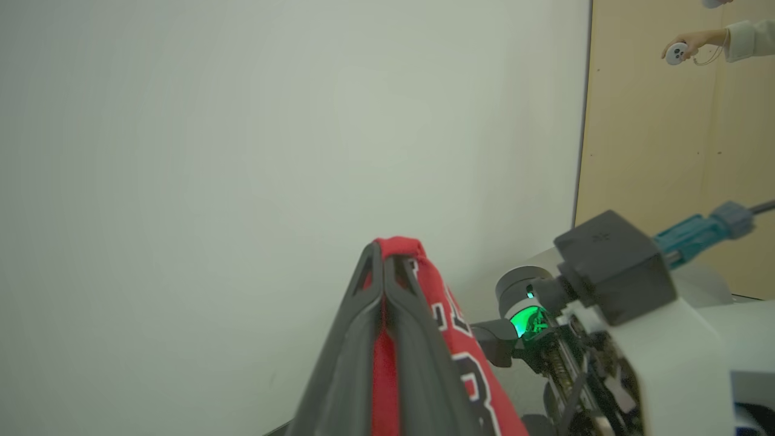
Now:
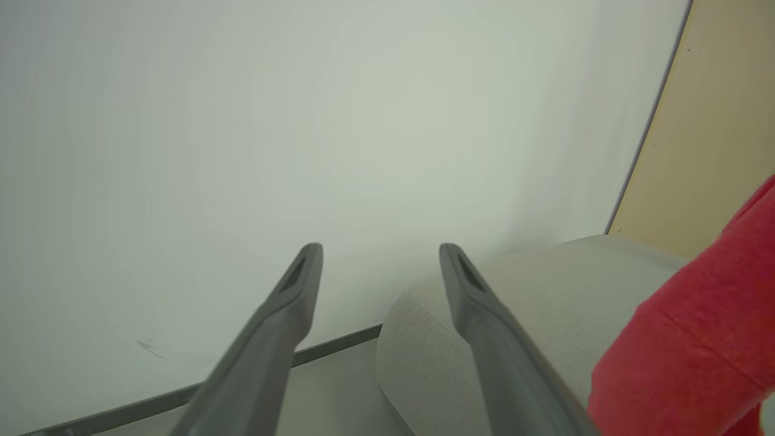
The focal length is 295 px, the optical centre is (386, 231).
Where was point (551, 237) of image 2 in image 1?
[521, 253]
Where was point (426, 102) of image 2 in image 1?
[377, 164]
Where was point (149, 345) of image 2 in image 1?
out of view
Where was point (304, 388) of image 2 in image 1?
out of view
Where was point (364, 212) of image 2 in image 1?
[341, 270]
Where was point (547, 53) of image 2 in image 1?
[473, 101]
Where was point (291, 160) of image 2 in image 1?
[266, 239]
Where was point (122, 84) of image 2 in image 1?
[107, 207]
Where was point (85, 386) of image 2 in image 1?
out of view
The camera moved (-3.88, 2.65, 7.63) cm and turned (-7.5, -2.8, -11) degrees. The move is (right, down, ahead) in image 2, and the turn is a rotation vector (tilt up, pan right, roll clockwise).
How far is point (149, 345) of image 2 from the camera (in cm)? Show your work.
In image 1: out of view, so can't triangulate
Depth by eye ≈ 58.3 cm
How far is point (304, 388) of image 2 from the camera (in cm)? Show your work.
In image 1: out of view, so can't triangulate
Depth by eye ≈ 75.9 cm
